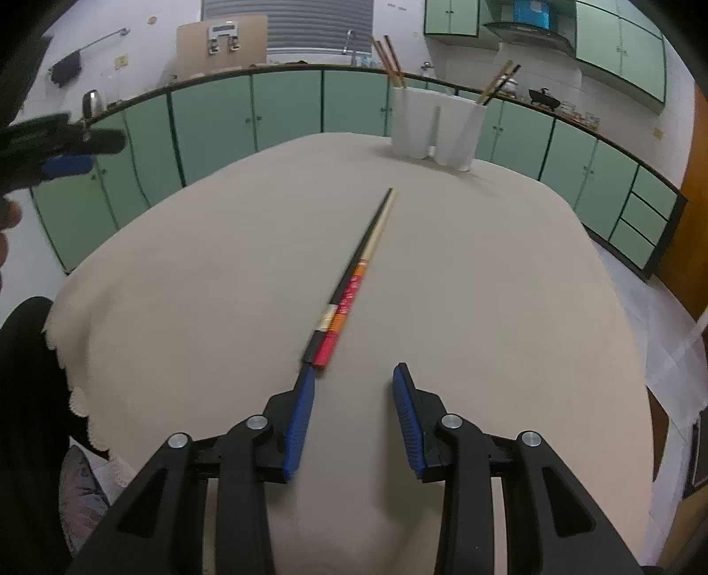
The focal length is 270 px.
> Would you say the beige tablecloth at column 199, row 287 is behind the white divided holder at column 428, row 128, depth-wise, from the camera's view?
no
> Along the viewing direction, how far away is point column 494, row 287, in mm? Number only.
183
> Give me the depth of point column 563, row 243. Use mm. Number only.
248
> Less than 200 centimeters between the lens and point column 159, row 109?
yes
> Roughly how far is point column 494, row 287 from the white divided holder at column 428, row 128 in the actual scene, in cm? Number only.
32.2
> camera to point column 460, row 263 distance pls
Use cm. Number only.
20.1
